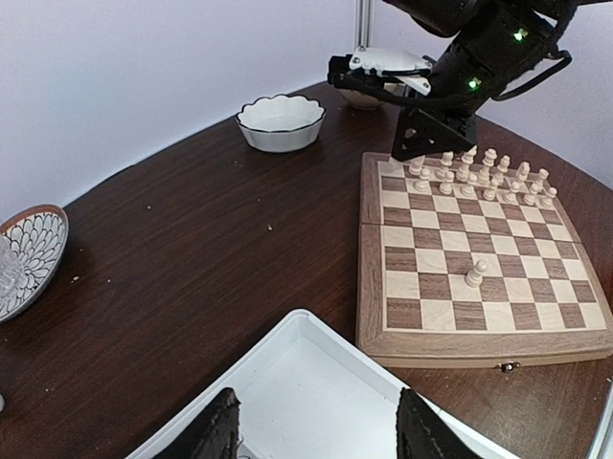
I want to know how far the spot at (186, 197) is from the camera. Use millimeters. approx. 409 mm
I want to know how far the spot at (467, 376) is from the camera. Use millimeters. approx. 243 mm
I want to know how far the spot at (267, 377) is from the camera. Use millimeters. approx. 245 mm
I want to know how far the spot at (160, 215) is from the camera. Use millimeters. approx. 386 mm
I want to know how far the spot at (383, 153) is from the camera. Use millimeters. approx. 473 mm
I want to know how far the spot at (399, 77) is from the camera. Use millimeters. approx. 244 mm
